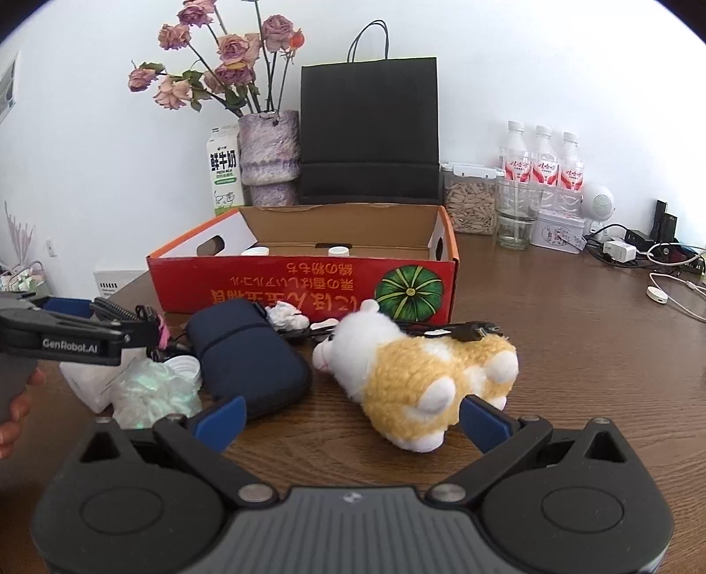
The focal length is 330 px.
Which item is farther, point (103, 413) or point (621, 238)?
point (621, 238)

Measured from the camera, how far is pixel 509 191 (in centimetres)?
46.2

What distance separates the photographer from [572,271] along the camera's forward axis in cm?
41.0

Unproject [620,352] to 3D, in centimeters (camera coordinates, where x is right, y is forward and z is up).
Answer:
(26.1, 24.2, -3.2)

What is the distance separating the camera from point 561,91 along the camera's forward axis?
43.8 centimetres

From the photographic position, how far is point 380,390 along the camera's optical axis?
6.57 inches

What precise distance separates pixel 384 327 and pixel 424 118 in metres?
0.422

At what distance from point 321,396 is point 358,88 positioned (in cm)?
51.3

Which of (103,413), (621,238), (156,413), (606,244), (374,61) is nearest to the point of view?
(156,413)

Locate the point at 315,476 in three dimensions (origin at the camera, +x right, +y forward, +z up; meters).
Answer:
(-0.022, 0.169, -0.088)

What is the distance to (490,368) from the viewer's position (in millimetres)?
172

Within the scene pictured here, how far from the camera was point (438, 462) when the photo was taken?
17.3 cm

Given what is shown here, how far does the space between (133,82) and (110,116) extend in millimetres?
421

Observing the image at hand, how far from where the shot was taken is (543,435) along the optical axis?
0.244 feet

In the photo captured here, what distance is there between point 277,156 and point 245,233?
0.577 feet

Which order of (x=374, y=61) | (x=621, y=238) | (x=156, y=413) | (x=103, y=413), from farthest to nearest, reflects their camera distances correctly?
(x=621, y=238), (x=374, y=61), (x=103, y=413), (x=156, y=413)

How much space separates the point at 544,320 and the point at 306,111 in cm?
50.7

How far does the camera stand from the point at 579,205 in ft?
1.682

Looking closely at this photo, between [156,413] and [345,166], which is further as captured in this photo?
[345,166]

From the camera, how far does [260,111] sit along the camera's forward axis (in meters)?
0.501

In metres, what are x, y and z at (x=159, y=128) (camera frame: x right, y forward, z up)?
(-0.519, 0.654, 0.511)

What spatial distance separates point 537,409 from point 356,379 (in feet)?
0.432

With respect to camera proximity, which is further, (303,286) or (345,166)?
(345,166)
